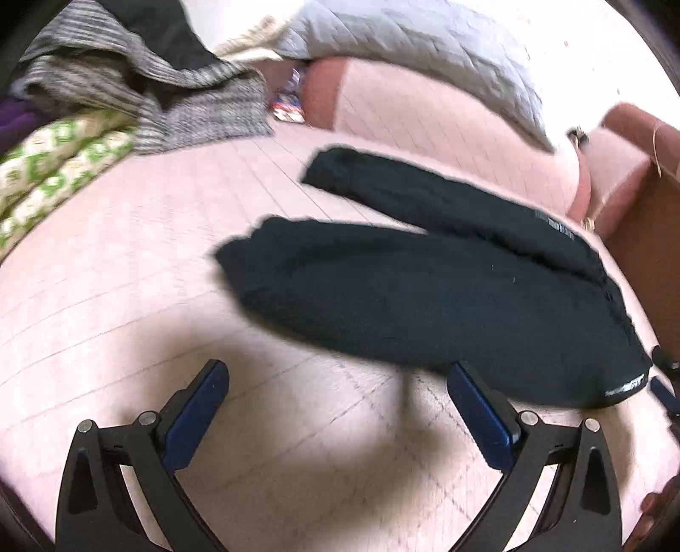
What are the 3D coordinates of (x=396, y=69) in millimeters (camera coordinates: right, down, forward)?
(125, -454, 403)

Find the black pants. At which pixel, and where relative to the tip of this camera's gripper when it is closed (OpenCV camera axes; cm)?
(425, 306), offset (5.8, -2.0, 3.2)

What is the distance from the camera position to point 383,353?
13.8 cm

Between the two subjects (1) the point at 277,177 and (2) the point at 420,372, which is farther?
(1) the point at 277,177

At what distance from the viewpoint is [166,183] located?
23.7 centimetres

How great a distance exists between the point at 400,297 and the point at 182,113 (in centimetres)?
47.0

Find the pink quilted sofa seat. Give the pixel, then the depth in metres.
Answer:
[128,263], 0.151 metres

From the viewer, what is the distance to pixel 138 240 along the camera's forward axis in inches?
6.69

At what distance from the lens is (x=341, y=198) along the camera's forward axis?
0.26 metres

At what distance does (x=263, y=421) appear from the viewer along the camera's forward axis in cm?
10.8

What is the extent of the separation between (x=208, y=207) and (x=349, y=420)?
21.2cm

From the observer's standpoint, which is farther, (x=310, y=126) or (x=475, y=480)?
(x=310, y=126)

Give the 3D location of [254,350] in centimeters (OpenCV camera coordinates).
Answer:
(-4.6, 3.7, 13.4)

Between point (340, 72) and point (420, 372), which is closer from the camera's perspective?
point (420, 372)

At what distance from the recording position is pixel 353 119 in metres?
0.47

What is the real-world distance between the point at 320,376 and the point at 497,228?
246mm

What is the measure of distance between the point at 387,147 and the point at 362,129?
0.235ft

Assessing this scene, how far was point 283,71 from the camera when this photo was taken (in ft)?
1.34

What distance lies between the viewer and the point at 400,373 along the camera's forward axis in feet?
0.46
